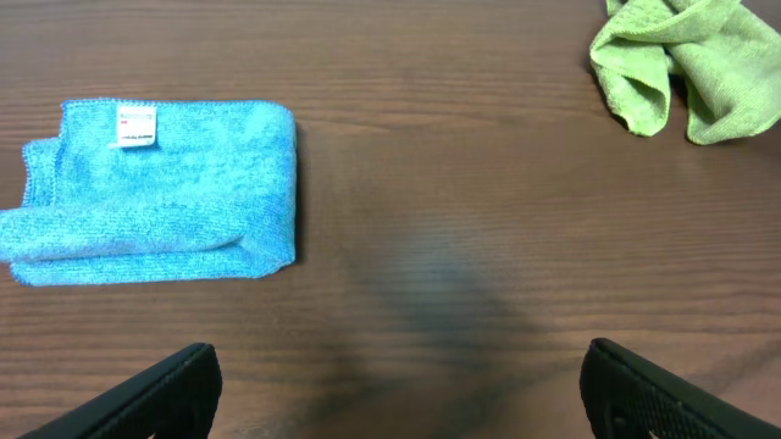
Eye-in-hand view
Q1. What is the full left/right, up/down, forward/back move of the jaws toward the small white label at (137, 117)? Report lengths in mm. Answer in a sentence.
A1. Relative to the gripper's fingertips, the small white label at (137, 117) is positioned 161 mm to the left, 21 mm up and 179 mm forward.

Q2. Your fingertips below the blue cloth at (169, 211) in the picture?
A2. Yes.

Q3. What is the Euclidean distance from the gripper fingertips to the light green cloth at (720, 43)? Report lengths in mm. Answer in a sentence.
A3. The distance separating the light green cloth at (720, 43) from the fingertips is 376 mm.

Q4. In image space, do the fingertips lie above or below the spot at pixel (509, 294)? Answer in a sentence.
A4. In the photo, the fingertips are below the spot at pixel (509, 294).

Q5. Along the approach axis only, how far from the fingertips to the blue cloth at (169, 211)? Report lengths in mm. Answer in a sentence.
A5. Only counting the approach direction, the blue cloth at (169, 211) is forward of the fingertip plane by 121 mm.

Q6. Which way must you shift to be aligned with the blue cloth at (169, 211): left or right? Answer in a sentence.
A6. Relative to my fingers, the blue cloth at (169, 211) is on my left.

